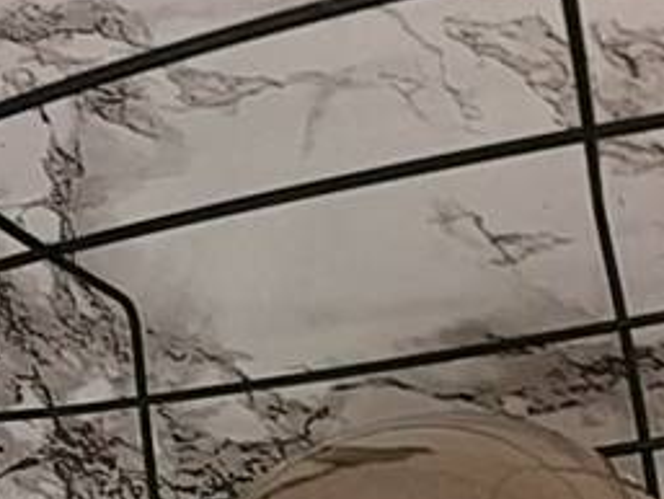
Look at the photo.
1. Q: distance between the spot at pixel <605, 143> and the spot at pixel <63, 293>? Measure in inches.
6.4 inches
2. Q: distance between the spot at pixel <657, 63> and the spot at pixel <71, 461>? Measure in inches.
7.7 inches
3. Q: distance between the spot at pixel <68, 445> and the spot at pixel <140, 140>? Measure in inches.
3.7 inches
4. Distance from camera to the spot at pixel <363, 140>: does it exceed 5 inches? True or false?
True
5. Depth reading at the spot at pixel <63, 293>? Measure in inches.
10.3 inches
